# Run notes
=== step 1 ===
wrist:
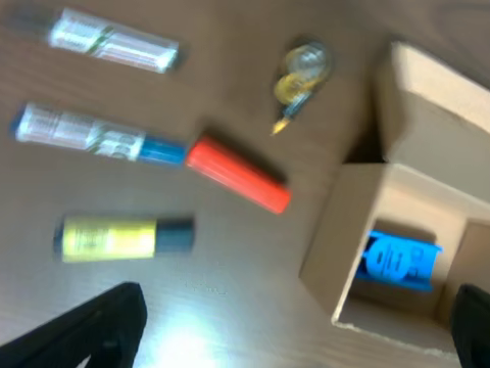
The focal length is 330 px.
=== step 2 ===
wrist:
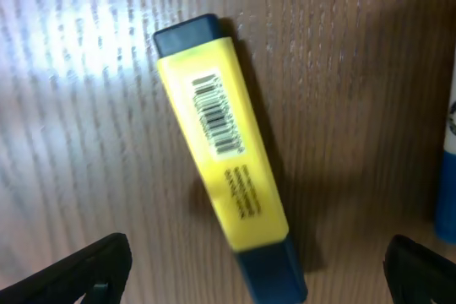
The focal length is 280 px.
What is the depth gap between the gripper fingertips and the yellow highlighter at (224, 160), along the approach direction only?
Approximately 1.2 cm
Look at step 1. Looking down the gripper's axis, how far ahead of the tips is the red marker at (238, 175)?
Approximately 20.3 cm
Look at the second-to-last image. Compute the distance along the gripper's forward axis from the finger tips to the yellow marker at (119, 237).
Approximately 17.4 cm
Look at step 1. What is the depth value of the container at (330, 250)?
Approximately 31.6 cm
